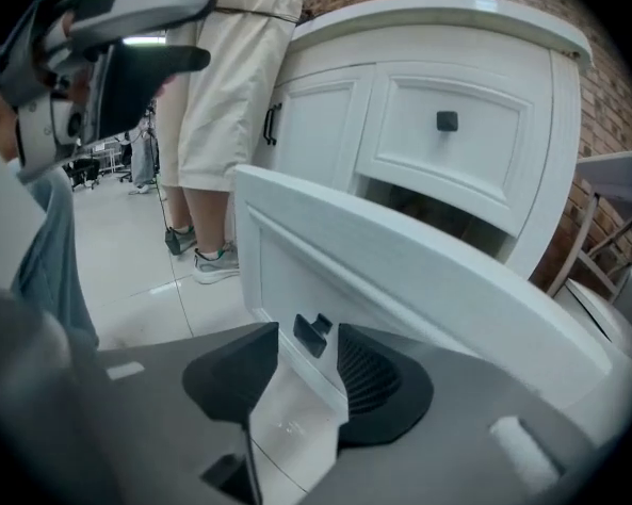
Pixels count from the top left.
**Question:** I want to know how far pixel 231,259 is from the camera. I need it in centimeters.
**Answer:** 52.1 centimeters

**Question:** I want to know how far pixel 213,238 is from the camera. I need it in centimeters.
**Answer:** 45.4 centimeters

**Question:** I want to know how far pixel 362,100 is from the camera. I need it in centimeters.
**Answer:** 21.8 centimeters

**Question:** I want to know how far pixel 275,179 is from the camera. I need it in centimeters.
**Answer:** 11.1 centimeters

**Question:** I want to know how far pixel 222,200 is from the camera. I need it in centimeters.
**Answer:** 40.1 centimeters

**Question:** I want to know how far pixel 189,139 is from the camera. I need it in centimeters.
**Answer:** 24.7 centimeters

